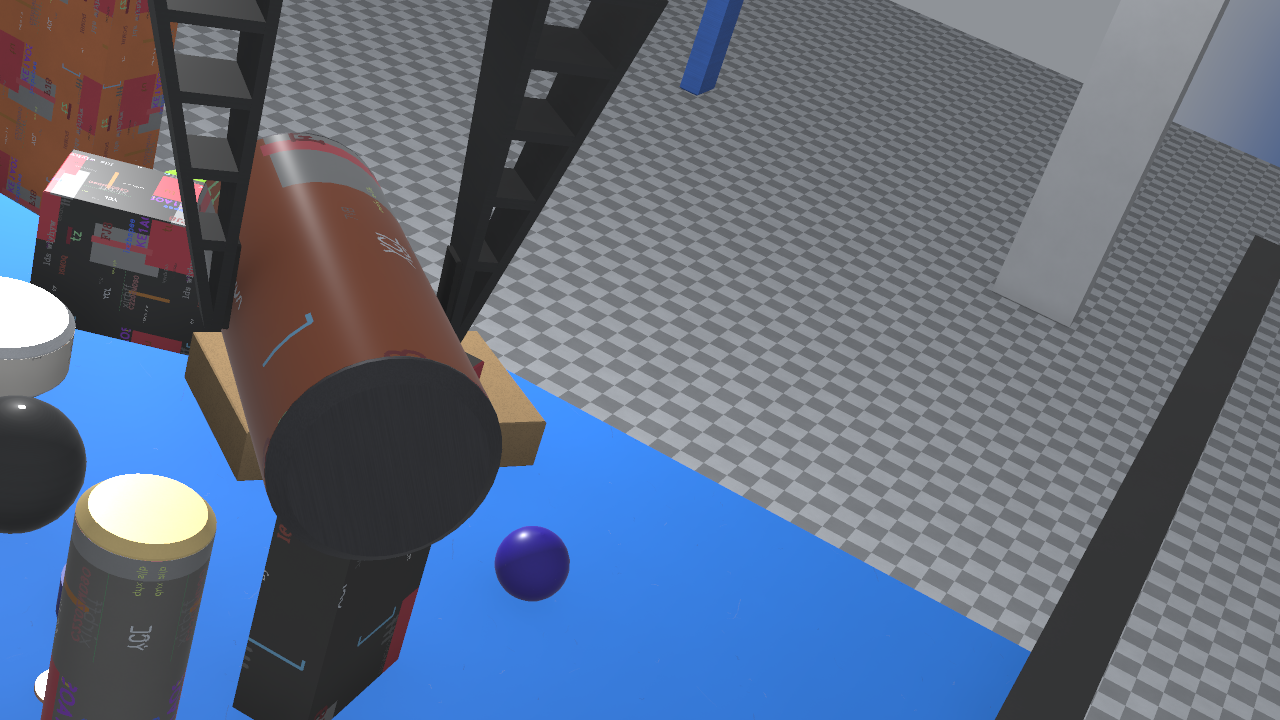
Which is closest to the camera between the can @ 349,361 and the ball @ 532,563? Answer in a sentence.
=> Looking at the can @ 349,361 and the ball @ 532,563, what sits nearer the lens is the can.
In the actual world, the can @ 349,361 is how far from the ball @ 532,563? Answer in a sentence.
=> The distance of the can @ 349,361 from the ball @ 532,563 is about 20.4 in.
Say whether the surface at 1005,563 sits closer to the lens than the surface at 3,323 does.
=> nope
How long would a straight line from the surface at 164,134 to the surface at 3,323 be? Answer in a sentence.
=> The distance of the surface at 164,134 from the surface at 3,323 is about 79.8 in.
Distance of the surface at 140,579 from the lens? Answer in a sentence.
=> From the viewpoint of this photo, the surface at 140,579 is 24.7 in away.
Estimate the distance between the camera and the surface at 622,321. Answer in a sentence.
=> Looking through the camera, the surface at 622,321 is about 107.9 in away.
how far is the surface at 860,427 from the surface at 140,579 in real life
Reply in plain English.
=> Straight-line distance, the surface at 140,579 to the surface at 860,427: 83.0 in.
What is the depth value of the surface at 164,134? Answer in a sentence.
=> The camera is separated from the surface at 164,134 by 111.9 in.
